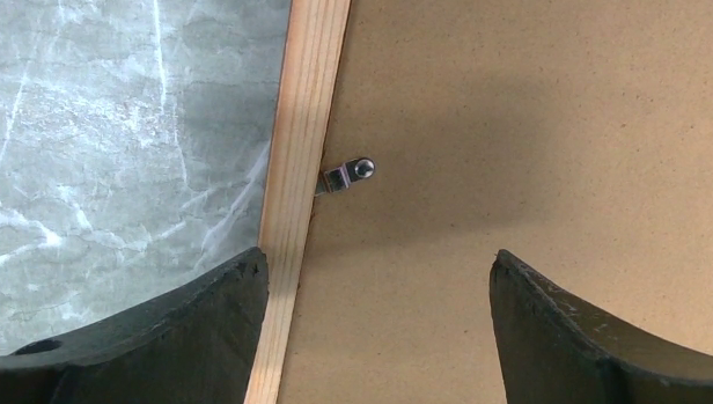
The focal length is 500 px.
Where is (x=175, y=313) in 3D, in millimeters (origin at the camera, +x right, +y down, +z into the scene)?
(-33, 21, 95)

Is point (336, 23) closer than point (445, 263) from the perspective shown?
Yes

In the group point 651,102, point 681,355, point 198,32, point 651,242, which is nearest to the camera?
point 681,355

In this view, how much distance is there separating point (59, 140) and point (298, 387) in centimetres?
11.9

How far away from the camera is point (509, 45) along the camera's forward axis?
151 millimetres

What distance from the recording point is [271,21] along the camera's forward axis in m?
0.143

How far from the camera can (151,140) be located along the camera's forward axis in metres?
0.154

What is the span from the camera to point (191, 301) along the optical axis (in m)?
0.101

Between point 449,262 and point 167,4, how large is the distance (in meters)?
0.122

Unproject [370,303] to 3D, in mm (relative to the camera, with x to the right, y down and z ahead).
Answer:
(6, 37, 185)

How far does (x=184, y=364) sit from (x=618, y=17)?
6.08 inches

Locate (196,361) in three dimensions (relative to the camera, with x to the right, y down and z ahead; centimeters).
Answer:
(-3.1, 3.1, 9.9)

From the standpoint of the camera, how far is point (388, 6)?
14.2cm

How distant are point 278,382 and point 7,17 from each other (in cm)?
13.9

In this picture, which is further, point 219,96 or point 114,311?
point 114,311

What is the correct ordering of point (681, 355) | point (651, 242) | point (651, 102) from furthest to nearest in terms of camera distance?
point (651, 242) → point (651, 102) → point (681, 355)

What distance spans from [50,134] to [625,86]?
0.179 meters

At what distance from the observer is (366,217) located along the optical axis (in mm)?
170

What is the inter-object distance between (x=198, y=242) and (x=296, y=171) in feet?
0.150

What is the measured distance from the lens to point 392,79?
15.1 cm

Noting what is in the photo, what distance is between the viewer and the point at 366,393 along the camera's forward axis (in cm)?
20.3

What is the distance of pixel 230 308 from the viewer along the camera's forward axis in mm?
118

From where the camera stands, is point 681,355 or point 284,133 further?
point 284,133
